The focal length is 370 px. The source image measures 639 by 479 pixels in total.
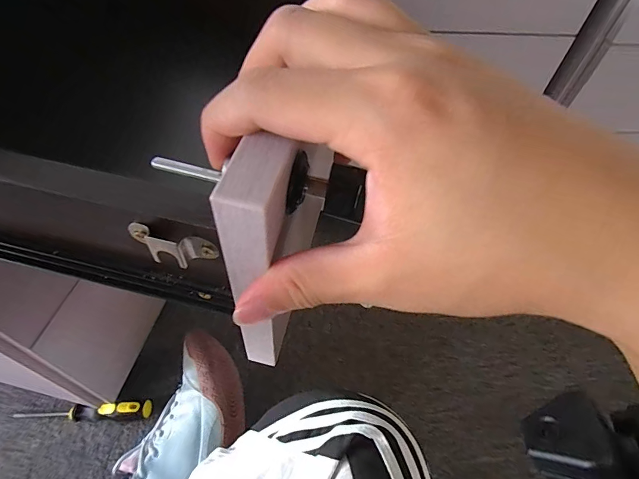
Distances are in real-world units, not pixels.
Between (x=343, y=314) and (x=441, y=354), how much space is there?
17.2 cm

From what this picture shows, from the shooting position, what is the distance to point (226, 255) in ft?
0.40

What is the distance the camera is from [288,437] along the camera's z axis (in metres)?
0.34

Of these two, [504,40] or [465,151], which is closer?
[465,151]

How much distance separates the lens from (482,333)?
0.64 m

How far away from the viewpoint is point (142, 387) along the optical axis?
0.58 m

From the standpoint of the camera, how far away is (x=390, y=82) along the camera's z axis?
0.09 meters

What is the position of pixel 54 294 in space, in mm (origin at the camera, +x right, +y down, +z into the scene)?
(-247, 52, 341)

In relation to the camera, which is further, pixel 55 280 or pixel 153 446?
pixel 153 446

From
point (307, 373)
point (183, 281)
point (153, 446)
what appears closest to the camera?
point (183, 281)

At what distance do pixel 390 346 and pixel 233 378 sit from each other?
256mm

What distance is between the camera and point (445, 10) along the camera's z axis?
17.40 inches

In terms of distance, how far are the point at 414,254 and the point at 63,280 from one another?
0.37 meters

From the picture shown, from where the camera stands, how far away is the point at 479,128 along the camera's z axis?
8.8 cm

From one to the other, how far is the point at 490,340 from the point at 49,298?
24.63 inches

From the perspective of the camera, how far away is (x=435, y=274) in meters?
0.10

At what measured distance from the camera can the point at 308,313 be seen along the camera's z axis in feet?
2.10

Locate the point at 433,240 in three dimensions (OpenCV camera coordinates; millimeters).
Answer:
(29, 0, 96)

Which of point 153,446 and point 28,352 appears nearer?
point 28,352

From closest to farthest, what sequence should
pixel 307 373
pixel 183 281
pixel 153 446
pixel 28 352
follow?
pixel 183 281 < pixel 28 352 < pixel 153 446 < pixel 307 373

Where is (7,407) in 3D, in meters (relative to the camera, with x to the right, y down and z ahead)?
(-0.447, 0.242, 0.522)

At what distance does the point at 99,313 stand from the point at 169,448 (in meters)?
0.18

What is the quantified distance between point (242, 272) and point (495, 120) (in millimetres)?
89
